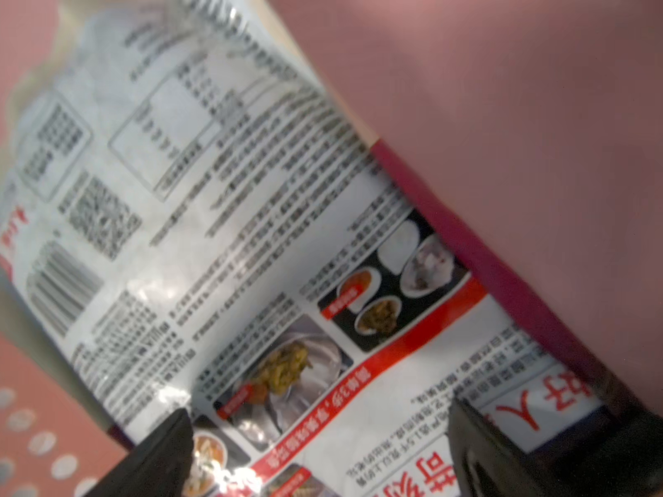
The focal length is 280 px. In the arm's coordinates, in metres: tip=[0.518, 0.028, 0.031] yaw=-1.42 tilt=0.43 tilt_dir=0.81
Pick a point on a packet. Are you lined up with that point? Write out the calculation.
Packet: at (228, 268)
Where the gripper would land: (315, 416)
Gap right in the image ≈ -0.024 m
Gap up in the image ≈ 0.049 m
Image right, in the arm's axes = (cos(yaw), sin(yaw)) = (cos(-1.42), sin(-1.42)) = (0.150, -0.989)
Image up, in the arm's axes = (-sin(yaw), cos(yaw)) = (0.989, 0.150)
Move = gap right × image right + gap up × image up = -0.024 × (0.150, -0.989) + 0.049 × (0.989, 0.150) = (0.045, 0.031) m
Target = tip + move = (0.518, 0.028) + (0.045, 0.031) = (0.563, 0.059) m
Distance to move = √(0.045² + 0.031²) = 0.055 m
Lined up (within 0.02 m)? 0.055 ≥ 0.02, so no
